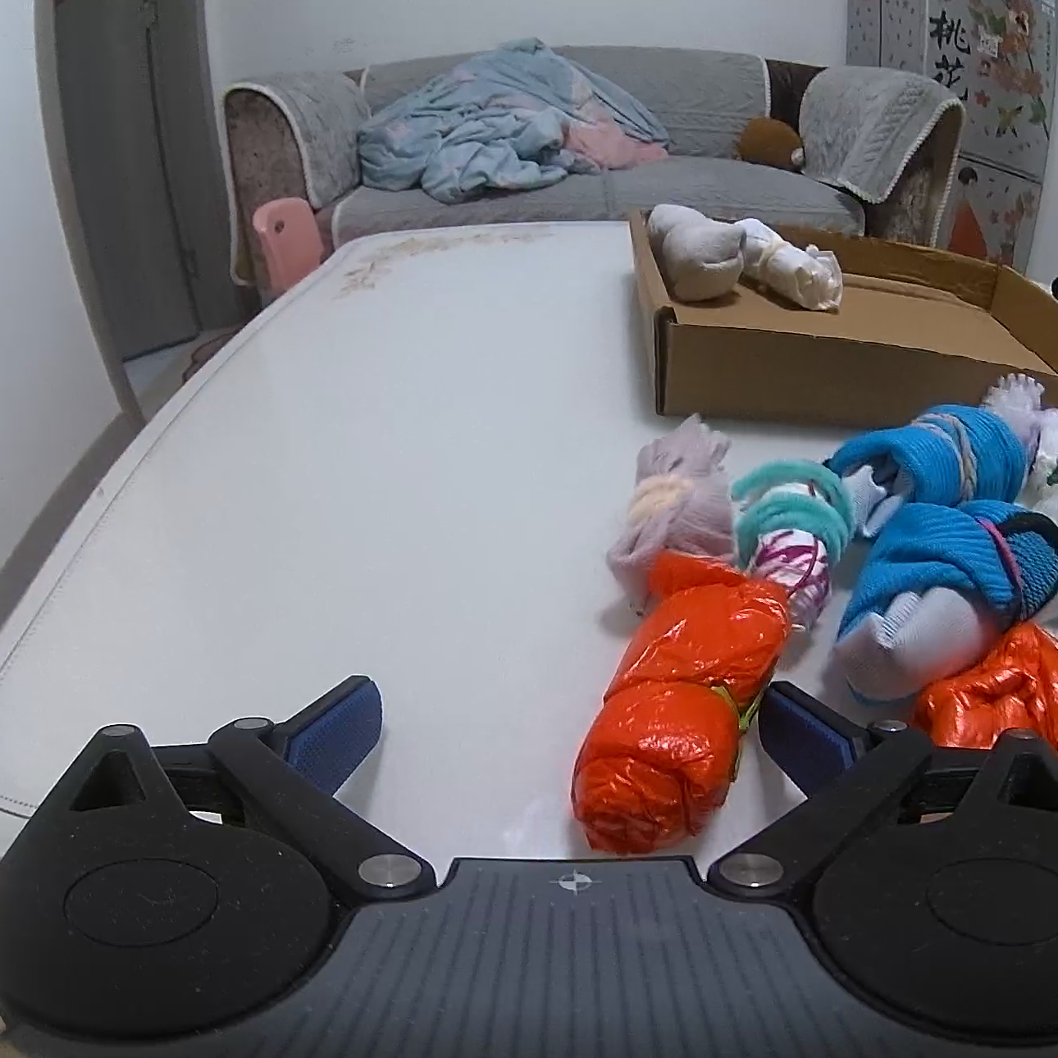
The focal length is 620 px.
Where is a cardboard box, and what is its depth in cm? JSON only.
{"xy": [928, 327], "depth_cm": 37.3}
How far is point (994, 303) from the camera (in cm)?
41.1
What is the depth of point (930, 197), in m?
1.090
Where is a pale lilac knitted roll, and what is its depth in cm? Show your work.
Position in the image: (691, 468)
Edge pixels: (628, 511), (730, 505)
Size in pixels = sqrt((730 - 628)^2 + (511 - 505)^2) = 102 px
Actual size: about 2.9 cm
Distance from the camera = focal length * actual size / size in pixels = 620 * 2.9 / 102 = 17.6 cm
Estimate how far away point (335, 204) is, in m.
1.133
